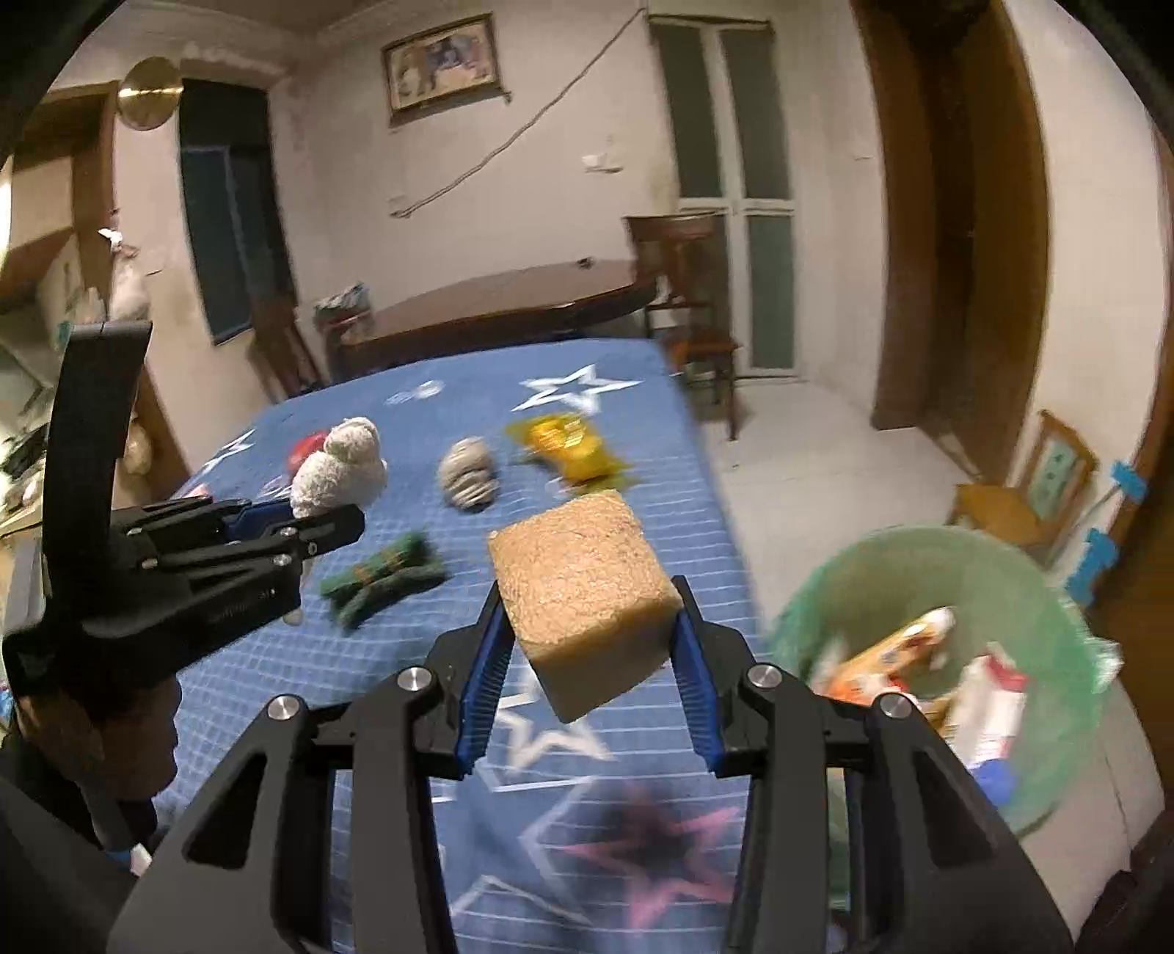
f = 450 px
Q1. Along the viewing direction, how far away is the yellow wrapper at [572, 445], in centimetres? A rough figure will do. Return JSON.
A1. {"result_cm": 36}

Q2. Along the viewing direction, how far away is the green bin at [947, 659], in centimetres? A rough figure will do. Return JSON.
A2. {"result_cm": 27}

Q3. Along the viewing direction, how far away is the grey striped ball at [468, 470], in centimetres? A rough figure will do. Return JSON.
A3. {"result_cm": 36}

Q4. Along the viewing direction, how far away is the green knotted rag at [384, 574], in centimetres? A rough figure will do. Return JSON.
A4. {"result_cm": 28}

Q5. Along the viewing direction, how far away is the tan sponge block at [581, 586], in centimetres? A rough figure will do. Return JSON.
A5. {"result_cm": 10}

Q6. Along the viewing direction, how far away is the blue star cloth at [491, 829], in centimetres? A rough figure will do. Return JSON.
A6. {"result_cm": 15}

